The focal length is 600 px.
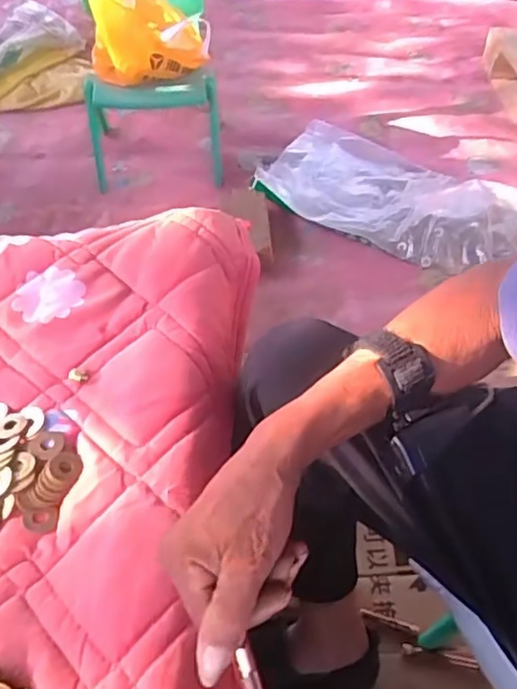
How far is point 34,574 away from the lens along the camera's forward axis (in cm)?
42.7

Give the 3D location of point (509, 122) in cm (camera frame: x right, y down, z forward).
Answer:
(85.7, -75.9, 198.3)

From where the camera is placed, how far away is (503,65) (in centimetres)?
223.0

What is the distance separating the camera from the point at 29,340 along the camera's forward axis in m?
0.54

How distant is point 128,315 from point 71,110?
1.65 metres

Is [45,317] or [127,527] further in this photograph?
[45,317]

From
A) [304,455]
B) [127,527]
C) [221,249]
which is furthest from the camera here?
[221,249]

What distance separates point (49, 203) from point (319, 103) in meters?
1.02

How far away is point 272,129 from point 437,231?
28.85 inches

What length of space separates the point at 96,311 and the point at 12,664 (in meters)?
0.28

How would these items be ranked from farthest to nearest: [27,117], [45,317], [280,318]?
[27,117]
[280,318]
[45,317]

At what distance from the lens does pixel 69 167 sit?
1765 mm

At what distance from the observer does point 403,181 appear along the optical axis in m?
1.68

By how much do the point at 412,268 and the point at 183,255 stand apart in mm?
933

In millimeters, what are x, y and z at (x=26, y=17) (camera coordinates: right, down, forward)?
(-818, -1160, 2166)

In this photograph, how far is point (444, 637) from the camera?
79.4 centimetres

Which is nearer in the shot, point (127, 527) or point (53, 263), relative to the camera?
point (127, 527)

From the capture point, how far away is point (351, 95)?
214.0cm

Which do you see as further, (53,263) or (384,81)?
(384,81)

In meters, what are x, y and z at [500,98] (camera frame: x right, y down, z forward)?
(0.881, -0.897, 2.115)

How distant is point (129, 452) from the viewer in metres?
0.47

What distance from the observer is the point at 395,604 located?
866 millimetres

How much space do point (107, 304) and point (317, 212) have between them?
1.04 meters
